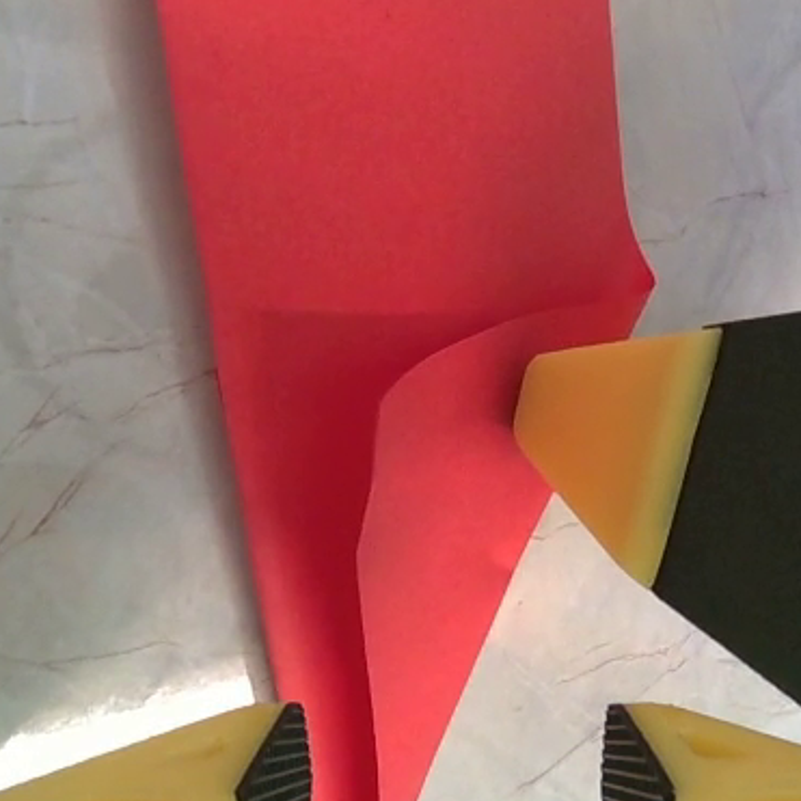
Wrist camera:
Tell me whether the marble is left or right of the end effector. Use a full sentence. To line up with the marble, the gripper must shift left.
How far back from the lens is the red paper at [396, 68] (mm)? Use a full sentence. The camera sees the red paper at a depth of 124 millimeters.
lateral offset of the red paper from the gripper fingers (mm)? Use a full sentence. Measured sideways from the fingers, the position of the red paper is 8 millimeters left.
